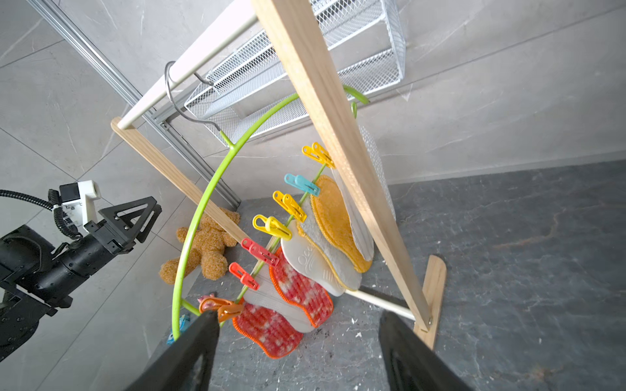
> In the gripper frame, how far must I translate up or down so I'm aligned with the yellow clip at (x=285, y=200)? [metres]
Down 0.043 metres
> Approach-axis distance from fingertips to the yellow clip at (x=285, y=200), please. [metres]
About 0.189 metres
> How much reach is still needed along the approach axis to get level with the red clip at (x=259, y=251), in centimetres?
About 15.0 centimetres
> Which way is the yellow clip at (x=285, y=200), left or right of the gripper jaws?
Left
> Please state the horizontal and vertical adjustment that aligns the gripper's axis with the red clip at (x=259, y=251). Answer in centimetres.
Left 5.3 centimetres; down 9.0 centimetres
